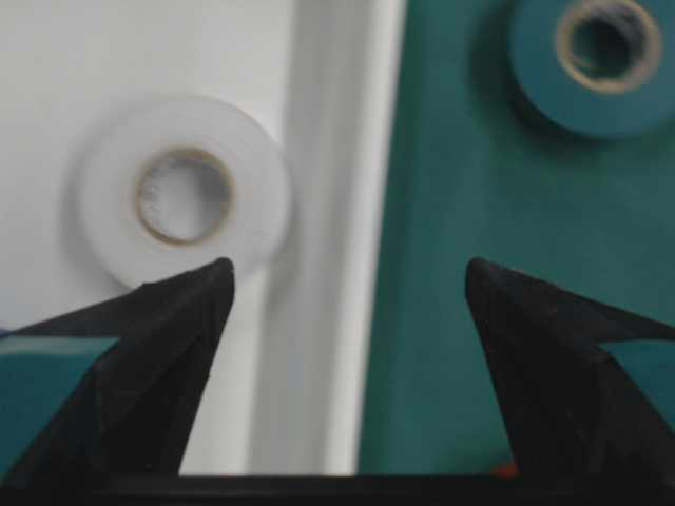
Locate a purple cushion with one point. I can't find the purple cushion in this picture.
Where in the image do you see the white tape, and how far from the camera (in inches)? (179, 195), 10.5 inches
